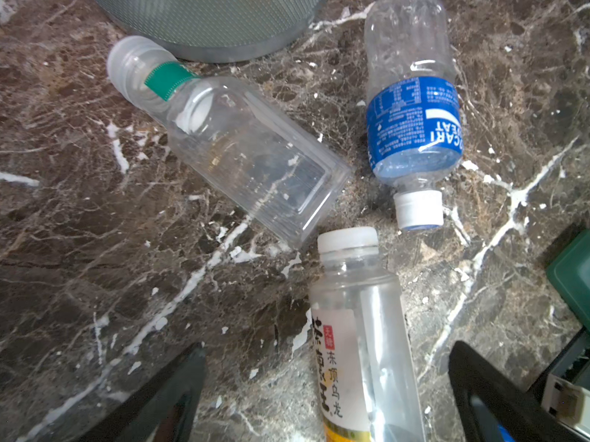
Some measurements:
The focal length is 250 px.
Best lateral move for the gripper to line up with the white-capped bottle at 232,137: left.
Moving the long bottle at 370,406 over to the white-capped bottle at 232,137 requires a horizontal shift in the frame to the left.
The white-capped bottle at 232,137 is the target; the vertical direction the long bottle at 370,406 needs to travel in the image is up.
